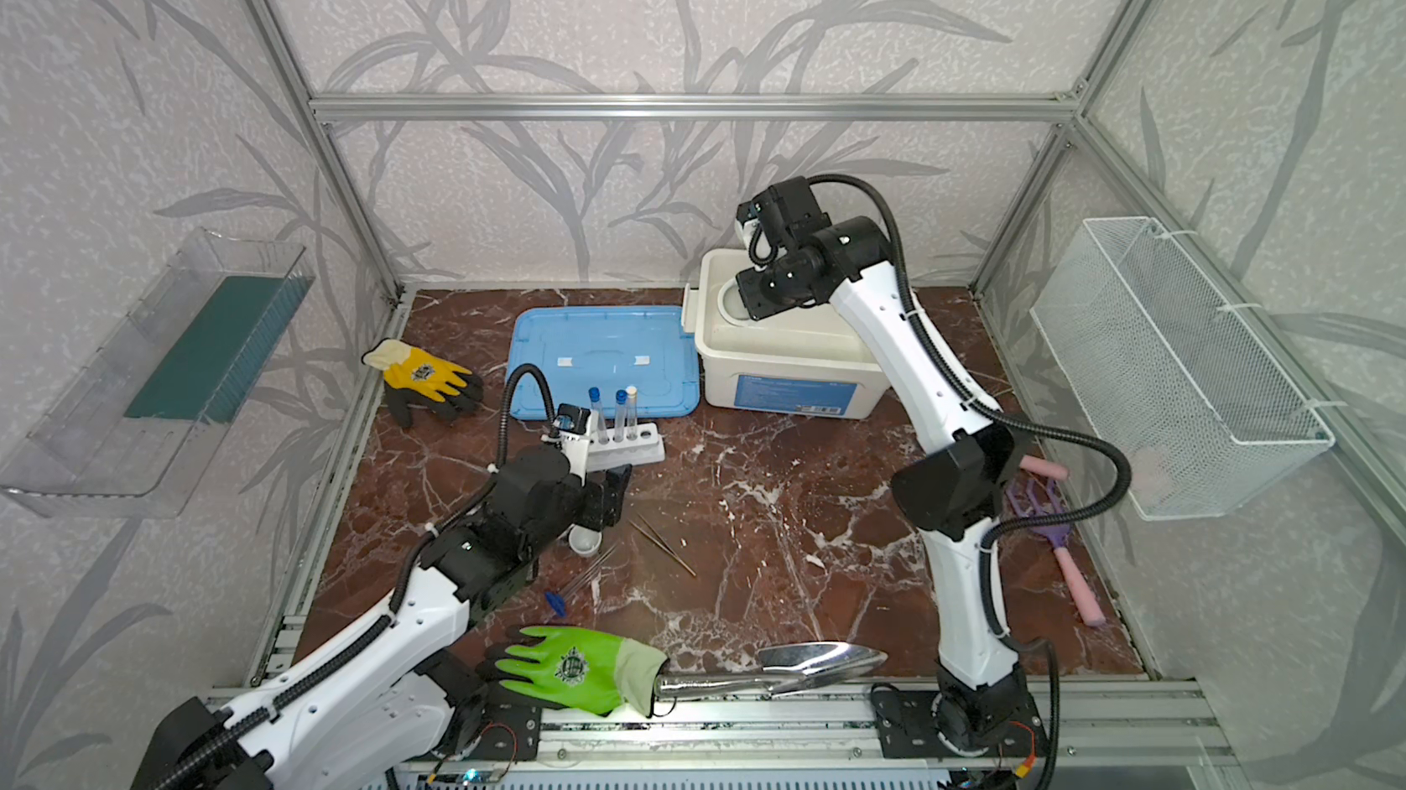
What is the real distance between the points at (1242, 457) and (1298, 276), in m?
0.223
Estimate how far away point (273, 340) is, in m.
0.732
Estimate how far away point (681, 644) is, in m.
0.823
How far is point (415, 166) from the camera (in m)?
1.075
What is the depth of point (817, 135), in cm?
104.2
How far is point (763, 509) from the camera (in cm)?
94.5
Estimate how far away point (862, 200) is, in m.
1.151
